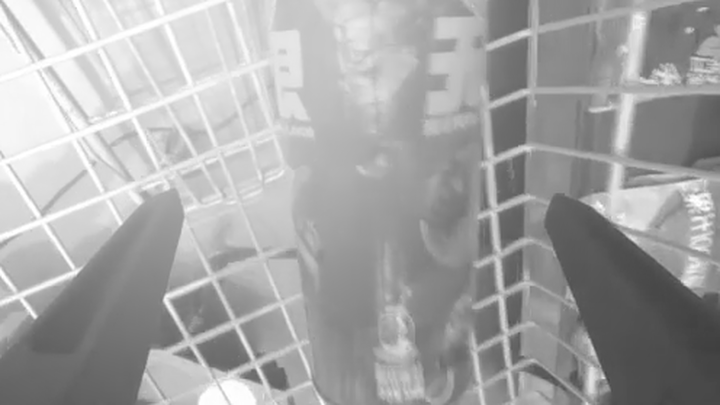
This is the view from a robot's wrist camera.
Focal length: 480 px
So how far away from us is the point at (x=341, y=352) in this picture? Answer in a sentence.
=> The photo places the point at (x=341, y=352) at a depth of 15.8 cm.
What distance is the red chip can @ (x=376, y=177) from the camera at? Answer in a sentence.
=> The red chip can @ (x=376, y=177) sits 13.2 cm from the camera.
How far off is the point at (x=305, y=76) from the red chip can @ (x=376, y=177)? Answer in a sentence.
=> The Euclidean distance from the red chip can @ (x=376, y=177) to the point at (x=305, y=76) measures 3.3 cm.
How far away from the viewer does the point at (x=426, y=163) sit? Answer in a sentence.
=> The photo places the point at (x=426, y=163) at a depth of 13.2 cm.
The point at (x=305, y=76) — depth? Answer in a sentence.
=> The depth of the point at (x=305, y=76) is 12.9 cm.
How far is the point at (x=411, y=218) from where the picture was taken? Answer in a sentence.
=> Measured from the camera, the point at (x=411, y=218) is 13.7 cm away.
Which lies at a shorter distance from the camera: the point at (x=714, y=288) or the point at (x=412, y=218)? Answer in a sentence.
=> Weighing the point at (x=714, y=288) against the point at (x=412, y=218) for camera distance, the nearer is the point at (x=412, y=218).
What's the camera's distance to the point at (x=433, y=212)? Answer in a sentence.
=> The camera sees the point at (x=433, y=212) at a depth of 13.8 cm.
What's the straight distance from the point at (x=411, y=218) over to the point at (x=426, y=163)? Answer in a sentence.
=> The direct distance between the point at (x=411, y=218) and the point at (x=426, y=163) works out to 1.6 cm.
